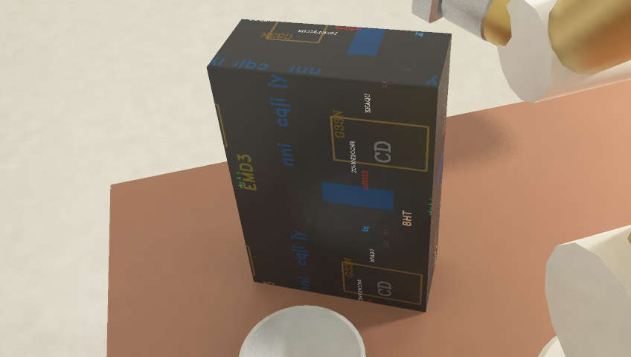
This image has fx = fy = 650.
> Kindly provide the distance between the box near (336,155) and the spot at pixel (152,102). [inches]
74.2
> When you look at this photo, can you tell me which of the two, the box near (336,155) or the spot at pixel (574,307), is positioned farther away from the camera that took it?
box near (336,155)
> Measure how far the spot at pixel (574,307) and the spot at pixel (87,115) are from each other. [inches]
81.1
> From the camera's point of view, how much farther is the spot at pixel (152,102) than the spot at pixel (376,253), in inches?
68.0
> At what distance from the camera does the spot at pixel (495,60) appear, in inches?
88.2
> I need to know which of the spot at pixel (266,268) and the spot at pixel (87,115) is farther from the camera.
spot at pixel (87,115)
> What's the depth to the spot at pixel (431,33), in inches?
16.7
